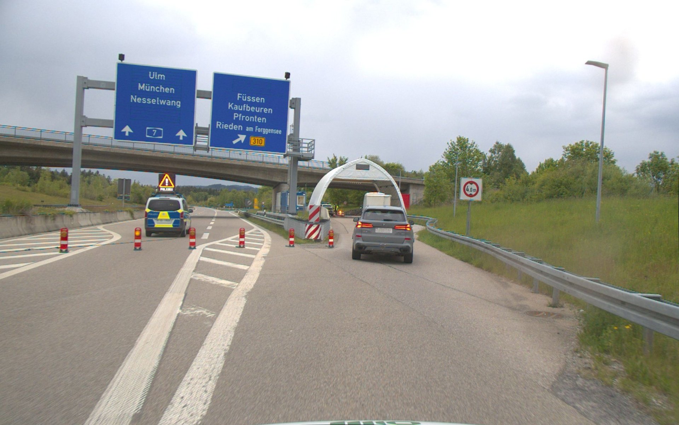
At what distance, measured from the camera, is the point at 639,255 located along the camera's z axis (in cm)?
1600

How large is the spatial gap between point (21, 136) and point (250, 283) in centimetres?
6208

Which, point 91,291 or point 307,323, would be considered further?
point 91,291

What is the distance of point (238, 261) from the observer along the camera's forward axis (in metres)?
16.6

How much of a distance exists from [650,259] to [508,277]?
3836mm

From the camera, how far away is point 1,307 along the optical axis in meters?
8.56

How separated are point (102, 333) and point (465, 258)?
15095 millimetres

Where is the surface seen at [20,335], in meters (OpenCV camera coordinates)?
(-3.78, 1.40, 6.64)

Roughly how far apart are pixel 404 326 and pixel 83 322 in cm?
423

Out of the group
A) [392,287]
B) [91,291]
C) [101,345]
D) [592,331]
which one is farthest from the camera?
[392,287]

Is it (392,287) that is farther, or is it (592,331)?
(392,287)

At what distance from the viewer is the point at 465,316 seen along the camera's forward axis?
8.64m

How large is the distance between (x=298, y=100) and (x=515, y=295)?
3246 centimetres

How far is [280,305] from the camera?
898 centimetres

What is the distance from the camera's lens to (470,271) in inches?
652

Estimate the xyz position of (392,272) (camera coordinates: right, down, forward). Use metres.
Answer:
(1.27, 1.61, 15.37)

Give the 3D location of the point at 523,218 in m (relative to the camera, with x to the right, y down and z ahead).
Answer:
(8.83, 0.44, 28.26)

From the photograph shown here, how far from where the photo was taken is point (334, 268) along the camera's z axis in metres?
15.0

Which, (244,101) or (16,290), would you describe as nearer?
(16,290)

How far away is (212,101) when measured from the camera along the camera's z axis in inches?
1557

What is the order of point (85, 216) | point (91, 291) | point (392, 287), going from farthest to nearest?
point (85, 216) > point (392, 287) > point (91, 291)

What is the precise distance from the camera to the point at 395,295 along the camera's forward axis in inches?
418

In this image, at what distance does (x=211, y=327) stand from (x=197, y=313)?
1.02m
